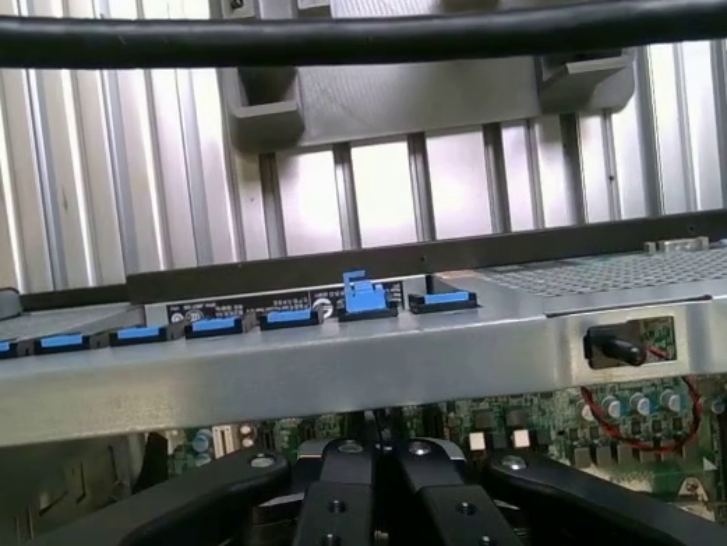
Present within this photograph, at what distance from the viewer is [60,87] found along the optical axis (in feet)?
0.917

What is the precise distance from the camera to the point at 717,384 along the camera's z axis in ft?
0.908

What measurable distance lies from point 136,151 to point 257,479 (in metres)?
0.232

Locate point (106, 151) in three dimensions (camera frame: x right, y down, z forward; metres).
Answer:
(-0.136, -0.064, 0.282)

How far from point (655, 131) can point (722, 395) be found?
136 mm

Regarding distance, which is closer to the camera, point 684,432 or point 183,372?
point 183,372

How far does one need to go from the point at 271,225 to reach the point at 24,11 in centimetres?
17.2

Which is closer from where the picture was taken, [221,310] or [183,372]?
[183,372]

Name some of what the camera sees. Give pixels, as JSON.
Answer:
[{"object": "black cable", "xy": [331, 32]}]

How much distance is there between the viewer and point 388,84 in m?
0.280

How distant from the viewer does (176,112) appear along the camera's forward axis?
28.3 cm

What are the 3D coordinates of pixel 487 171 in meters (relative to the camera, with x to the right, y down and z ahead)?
(0.064, -0.053, 0.290)

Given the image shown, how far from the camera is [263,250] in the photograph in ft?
0.940

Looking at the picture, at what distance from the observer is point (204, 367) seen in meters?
0.118

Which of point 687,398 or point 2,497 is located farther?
point 687,398

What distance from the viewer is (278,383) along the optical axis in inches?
4.68

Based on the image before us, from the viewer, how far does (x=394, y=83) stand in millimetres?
280

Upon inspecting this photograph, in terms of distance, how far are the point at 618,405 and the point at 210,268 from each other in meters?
0.209
